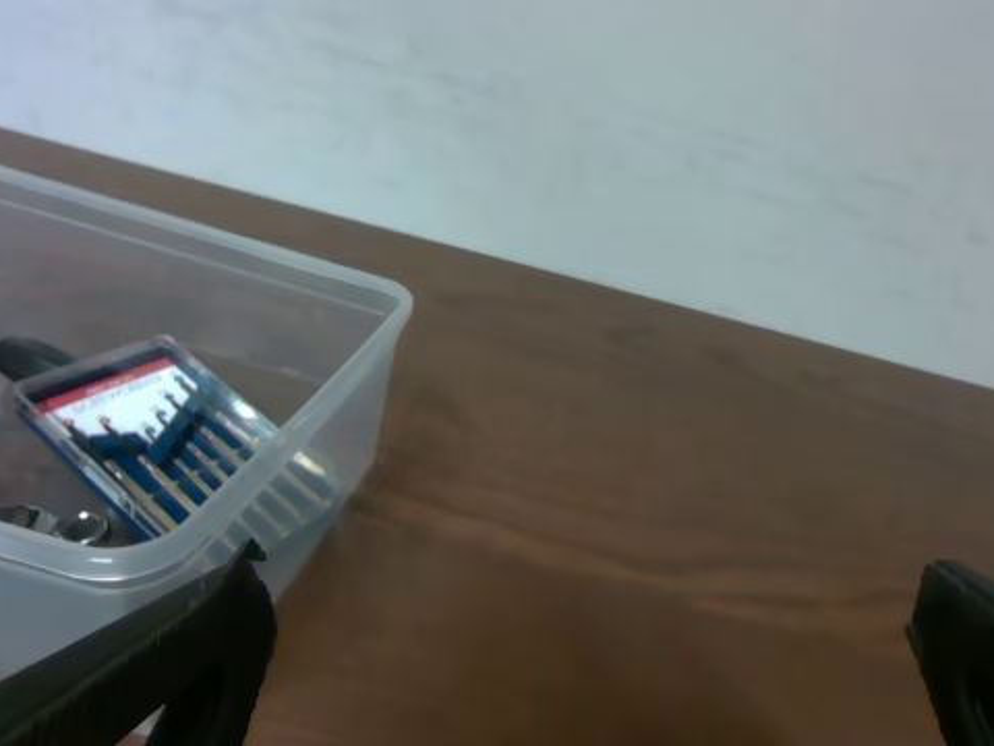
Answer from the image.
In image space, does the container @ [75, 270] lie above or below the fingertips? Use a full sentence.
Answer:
The container @ [75, 270] appears above the fingertips in the picture.
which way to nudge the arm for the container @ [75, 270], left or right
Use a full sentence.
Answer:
To center on the container @ [75, 270], the arm must translate left.
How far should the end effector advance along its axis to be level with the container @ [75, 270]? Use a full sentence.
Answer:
The forward distance from the fingertips along the approach axis to the container @ [75, 270] is 25.1 centimetres.
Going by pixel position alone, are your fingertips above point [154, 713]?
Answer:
Yes.
